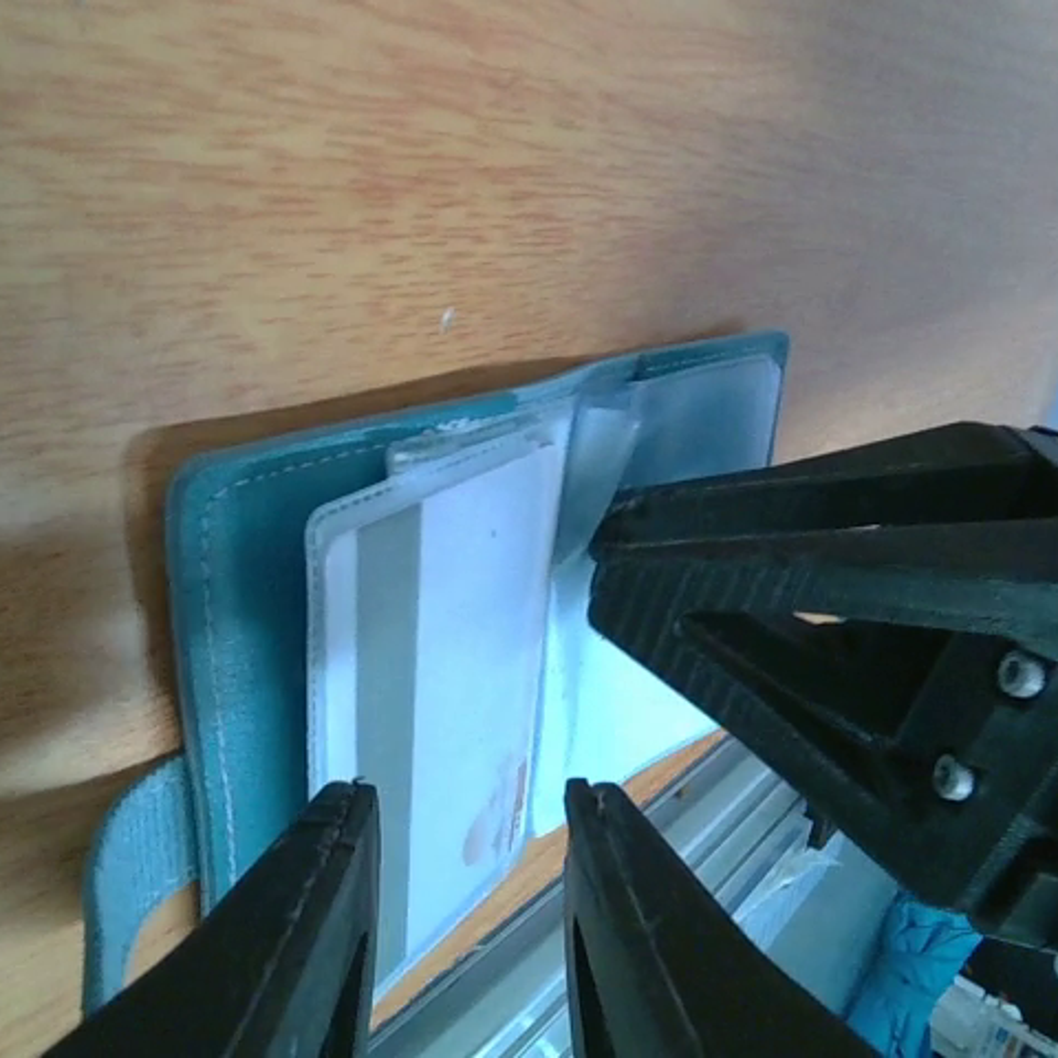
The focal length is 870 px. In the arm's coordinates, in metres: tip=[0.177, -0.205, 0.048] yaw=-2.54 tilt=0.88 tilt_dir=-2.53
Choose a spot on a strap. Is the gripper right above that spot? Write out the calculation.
Strap: at (144, 858)
Going straight down, the gripper lands at: (309, 723)
Offset right in the image ≈ -0.021 m
Offset up in the image ≈ -0.015 m
Image right, in the arm's axes = (cos(yaw), sin(yaw)) = (cos(-2.54), sin(-2.54)) = (-0.824, -0.566)
Image up, in the arm's axes = (-sin(yaw), cos(yaw)) = (0.566, -0.824)
Move = offset right · image right + offset up · image up = -0.021 · (-0.824, -0.566) + (-0.015) · (0.566, -0.824) = (0.009, 0.024) m
Goal = tip + move = (0.177, -0.205) + (0.009, 0.024) = (0.186, -0.181) m
Length of the move = √(0.009² + 0.024²) = 0.026 m
Lined up (within 0.02 m)? 0.026 ≥ 0.02, so no
